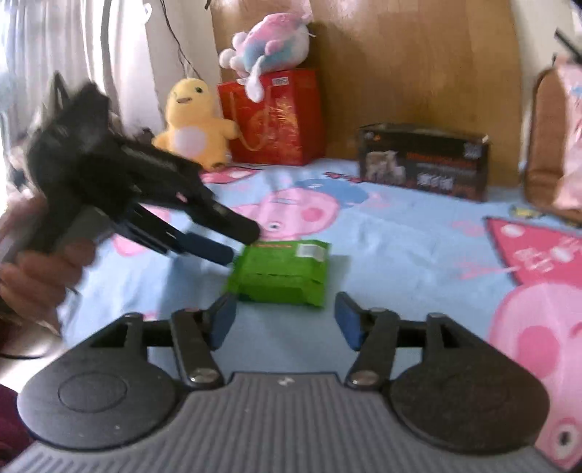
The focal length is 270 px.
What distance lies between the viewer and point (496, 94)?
308mm

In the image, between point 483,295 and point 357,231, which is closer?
point 483,295

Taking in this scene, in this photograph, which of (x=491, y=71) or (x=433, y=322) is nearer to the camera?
(x=433, y=322)

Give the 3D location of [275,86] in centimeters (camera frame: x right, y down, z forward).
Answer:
(-1.9, -28.8, 46.5)

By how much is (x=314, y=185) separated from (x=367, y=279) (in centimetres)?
23.2

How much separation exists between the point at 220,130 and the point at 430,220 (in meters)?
0.46

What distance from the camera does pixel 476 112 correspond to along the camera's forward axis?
0.35 metres

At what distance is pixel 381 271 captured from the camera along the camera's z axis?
0.22 meters

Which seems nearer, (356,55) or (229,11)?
(356,55)

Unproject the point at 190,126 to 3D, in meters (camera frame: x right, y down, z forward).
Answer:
(-0.198, -0.228, 0.509)

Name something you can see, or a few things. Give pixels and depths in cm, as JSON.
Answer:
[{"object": "red gift bag", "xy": [272, 116], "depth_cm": 50.8}, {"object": "packet", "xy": [280, 273], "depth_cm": 20.7}, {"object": "yellow plush duck", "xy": [194, 123], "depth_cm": 50.8}, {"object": "pastel plush toy", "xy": [268, 42], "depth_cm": 39.6}]

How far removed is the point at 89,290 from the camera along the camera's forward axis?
252mm

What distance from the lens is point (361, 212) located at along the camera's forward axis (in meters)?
0.31

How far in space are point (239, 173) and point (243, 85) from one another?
0.627 feet

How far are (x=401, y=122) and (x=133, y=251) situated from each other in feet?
1.68

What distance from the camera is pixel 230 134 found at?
562mm

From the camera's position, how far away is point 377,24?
1.232 ft

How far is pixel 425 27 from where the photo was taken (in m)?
0.32
